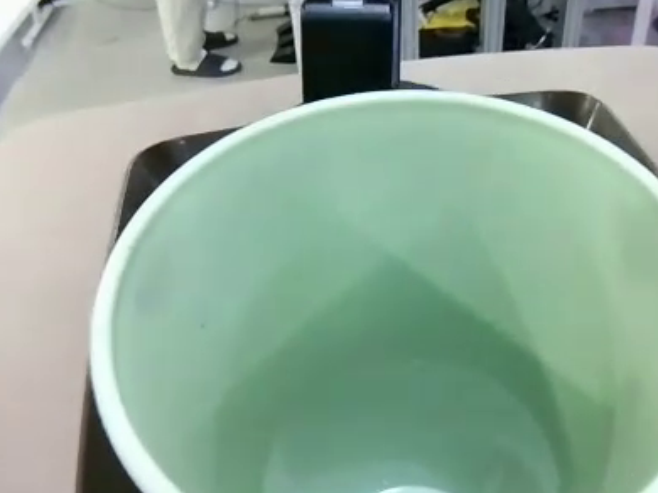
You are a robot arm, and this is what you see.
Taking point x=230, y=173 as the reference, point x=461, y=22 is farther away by 72.3 inches.
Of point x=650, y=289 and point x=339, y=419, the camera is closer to point x=650, y=289.
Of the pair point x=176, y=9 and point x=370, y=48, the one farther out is point x=176, y=9.
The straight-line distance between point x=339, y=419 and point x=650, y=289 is 3.6 inches.
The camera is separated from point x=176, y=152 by 13.9 inches.
